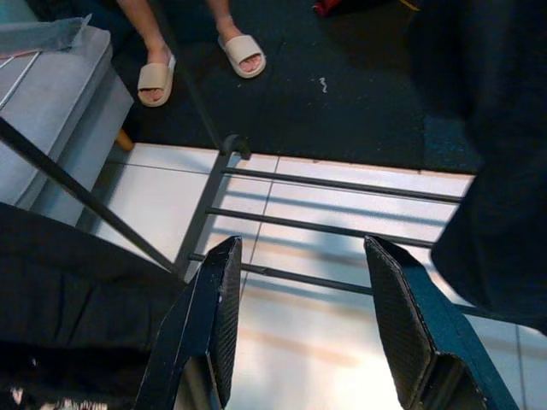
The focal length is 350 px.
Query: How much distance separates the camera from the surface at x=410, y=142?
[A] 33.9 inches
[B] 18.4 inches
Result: A
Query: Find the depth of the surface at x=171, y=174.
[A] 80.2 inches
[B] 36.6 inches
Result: B
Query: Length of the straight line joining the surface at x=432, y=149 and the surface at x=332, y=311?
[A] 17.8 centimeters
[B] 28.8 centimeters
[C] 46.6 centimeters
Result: C
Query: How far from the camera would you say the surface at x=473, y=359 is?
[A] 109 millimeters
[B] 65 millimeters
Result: B
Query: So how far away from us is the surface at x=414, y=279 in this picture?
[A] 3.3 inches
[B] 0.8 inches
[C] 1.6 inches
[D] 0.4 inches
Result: A
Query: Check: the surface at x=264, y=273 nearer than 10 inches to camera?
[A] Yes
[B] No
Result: B
